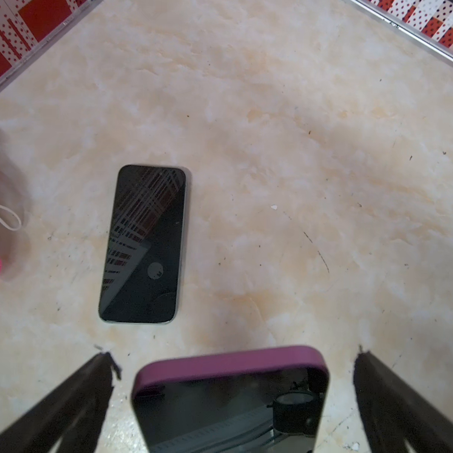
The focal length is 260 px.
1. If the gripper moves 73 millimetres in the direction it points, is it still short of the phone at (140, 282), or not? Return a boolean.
True
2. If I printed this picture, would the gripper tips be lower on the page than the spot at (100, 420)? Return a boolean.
False.
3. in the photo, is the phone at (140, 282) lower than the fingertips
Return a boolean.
False.
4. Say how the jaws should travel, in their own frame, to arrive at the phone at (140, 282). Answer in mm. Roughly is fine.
Left 85 millimetres, down 68 millimetres, forward 134 millimetres.
